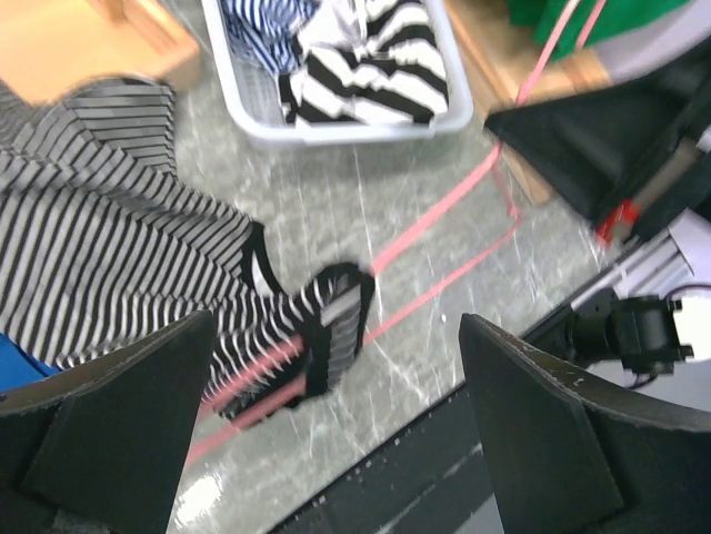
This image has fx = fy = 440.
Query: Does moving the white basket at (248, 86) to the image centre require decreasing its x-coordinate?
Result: no
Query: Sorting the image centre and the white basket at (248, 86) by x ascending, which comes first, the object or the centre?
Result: the object
